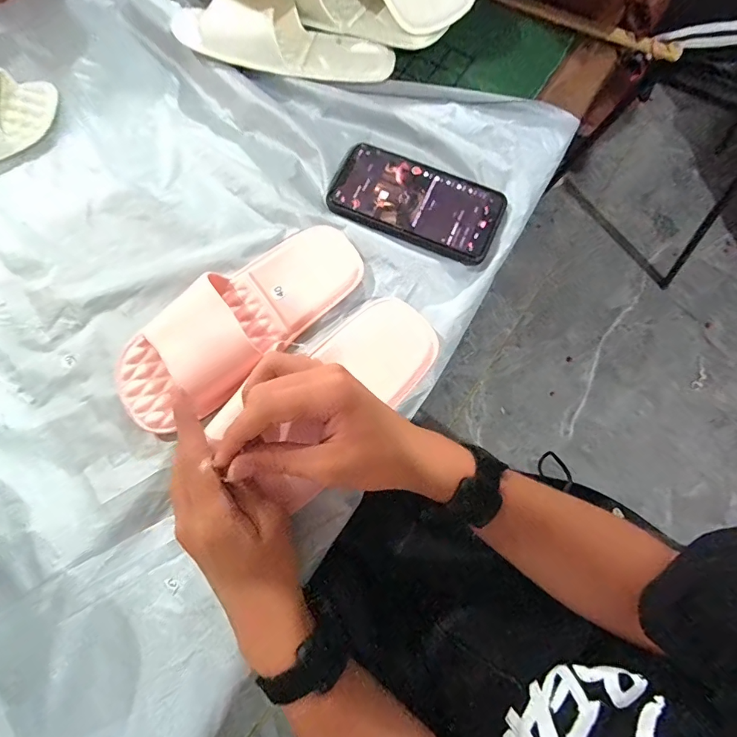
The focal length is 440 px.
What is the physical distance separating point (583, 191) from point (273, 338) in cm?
116.3

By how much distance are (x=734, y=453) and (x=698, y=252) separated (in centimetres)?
53.0

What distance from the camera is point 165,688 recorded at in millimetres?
329

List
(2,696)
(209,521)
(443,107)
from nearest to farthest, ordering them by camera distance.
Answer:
1. (209,521)
2. (2,696)
3. (443,107)

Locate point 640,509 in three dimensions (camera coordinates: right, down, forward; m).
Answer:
(0.602, 0.313, 0.977)

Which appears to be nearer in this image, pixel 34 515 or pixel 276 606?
pixel 276 606

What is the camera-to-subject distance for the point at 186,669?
33.4 cm

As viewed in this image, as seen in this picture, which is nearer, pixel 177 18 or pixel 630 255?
pixel 177 18

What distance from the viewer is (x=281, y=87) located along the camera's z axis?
0.45 meters

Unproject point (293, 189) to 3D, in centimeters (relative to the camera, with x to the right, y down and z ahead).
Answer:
(-7.3, -17.3, 42.6)

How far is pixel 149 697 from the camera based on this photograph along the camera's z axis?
1.067 ft

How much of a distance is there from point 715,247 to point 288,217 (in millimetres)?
1238

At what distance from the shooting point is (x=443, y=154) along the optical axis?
1.420ft

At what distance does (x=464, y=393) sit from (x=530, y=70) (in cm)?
70.0

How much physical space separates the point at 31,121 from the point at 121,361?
0.30 m

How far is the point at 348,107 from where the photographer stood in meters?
0.45

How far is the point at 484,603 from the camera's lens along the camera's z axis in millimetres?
390

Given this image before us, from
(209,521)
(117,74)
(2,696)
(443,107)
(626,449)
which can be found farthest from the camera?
(626,449)

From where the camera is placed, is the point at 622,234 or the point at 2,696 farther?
the point at 622,234

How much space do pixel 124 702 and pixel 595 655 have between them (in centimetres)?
35.7

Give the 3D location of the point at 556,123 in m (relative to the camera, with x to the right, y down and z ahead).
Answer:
(0.194, -0.253, 0.455)

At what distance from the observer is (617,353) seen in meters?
1.08

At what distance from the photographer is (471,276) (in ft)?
1.34
